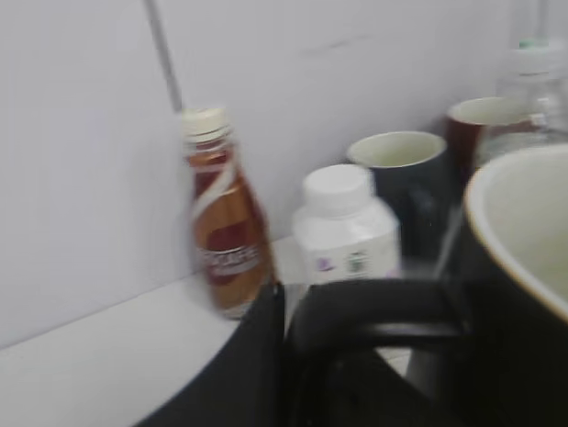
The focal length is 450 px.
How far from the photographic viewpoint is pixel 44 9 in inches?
11.88

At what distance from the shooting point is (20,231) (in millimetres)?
348

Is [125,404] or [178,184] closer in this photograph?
[125,404]

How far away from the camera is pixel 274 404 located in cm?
7.1

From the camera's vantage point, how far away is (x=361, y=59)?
0.41 m

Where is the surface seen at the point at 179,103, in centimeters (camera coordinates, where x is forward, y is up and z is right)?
(36.2, 8.9, -8.4)

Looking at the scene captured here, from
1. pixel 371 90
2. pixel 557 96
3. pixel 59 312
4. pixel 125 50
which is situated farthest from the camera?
pixel 371 90

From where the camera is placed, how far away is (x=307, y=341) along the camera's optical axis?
8.9cm

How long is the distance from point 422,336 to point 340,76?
1.193ft

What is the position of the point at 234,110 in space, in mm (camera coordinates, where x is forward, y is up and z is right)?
(383, 88, -42)

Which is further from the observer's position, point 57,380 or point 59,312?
point 59,312

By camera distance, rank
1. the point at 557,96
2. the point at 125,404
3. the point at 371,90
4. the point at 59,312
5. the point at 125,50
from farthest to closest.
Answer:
the point at 371,90, the point at 59,312, the point at 125,50, the point at 125,404, the point at 557,96

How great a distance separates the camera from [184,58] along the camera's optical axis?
0.35 metres

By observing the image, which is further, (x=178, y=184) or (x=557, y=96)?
(x=178, y=184)

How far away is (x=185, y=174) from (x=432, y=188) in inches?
7.96

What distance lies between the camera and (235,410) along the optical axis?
0.07 meters

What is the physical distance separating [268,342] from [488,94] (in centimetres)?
49.8

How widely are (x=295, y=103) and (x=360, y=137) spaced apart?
0.08 meters

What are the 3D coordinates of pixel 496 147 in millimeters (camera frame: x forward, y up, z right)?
(271, 40, 127)

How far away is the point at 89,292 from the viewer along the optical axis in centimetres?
38.9

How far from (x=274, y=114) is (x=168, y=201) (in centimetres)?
12.1

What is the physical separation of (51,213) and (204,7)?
0.20 m

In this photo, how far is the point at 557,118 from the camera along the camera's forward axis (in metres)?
0.26
